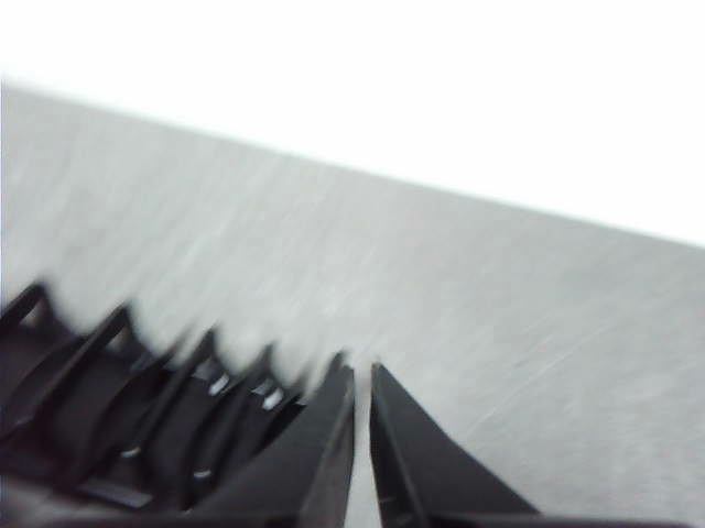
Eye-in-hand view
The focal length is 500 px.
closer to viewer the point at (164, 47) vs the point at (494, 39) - the point at (494, 39)
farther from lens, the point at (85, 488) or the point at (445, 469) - the point at (85, 488)
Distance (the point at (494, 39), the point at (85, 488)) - 56.7 cm
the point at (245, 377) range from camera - 37.9 cm
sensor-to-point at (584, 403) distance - 43.3 cm
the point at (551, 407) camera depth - 42.6 cm
